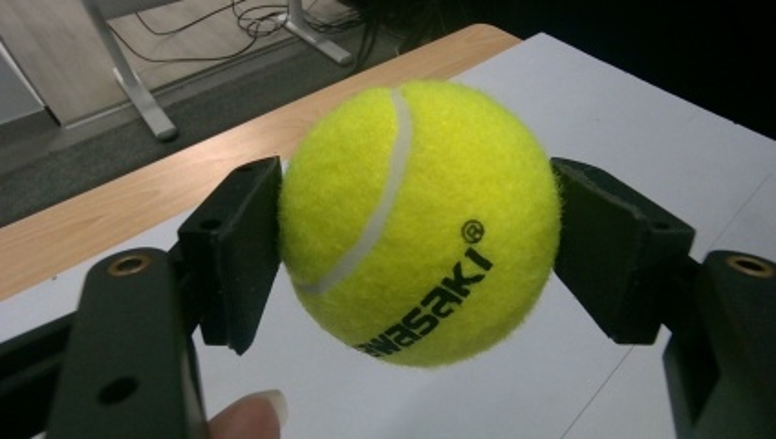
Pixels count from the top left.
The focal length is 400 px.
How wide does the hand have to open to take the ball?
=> 6.6cm
